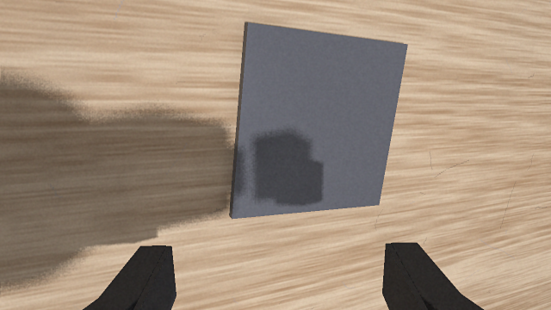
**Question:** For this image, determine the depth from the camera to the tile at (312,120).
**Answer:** About 16.9 centimetres

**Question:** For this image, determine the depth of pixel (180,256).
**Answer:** About 16.3 centimetres

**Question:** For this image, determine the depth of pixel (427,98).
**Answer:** About 19.8 centimetres

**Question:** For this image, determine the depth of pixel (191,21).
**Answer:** About 14.1 centimetres

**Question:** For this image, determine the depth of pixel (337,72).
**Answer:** About 16.8 centimetres

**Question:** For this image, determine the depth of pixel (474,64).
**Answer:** About 20.6 centimetres

